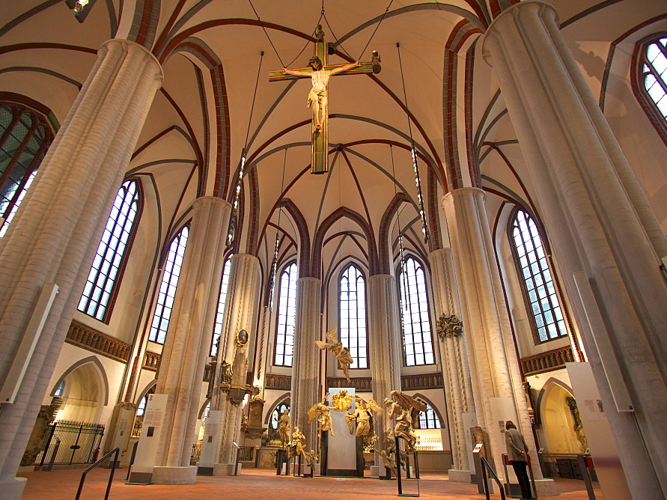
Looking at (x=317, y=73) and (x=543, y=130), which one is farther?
(x=317, y=73)

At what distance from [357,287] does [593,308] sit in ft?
66.1

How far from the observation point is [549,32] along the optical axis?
19.8 feet

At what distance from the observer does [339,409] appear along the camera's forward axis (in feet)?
41.1

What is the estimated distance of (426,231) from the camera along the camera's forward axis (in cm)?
909

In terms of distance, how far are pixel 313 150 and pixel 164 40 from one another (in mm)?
3814

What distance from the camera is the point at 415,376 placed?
20808mm

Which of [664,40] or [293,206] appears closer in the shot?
[664,40]

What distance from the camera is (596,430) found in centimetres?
418

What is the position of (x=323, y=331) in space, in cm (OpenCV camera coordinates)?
(-57, 443, 2155)

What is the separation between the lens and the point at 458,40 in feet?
33.1

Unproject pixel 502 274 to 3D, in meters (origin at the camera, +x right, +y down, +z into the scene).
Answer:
(7.49, 1.08, 17.89)

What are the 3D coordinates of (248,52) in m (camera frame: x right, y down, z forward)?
(-2.46, -5.69, 11.43)

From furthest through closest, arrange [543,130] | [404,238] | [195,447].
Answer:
[404,238]
[195,447]
[543,130]

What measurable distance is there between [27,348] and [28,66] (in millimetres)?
10608

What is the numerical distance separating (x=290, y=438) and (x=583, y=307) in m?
11.3

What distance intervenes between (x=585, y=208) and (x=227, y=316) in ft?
37.2

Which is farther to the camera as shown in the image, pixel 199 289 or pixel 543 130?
pixel 199 289

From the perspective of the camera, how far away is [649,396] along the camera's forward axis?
356 cm

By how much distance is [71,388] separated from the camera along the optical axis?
1472 centimetres

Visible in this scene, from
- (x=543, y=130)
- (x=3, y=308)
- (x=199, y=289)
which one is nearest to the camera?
(x=3, y=308)

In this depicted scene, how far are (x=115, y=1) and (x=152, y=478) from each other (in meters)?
10.9

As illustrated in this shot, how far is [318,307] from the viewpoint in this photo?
1663 cm
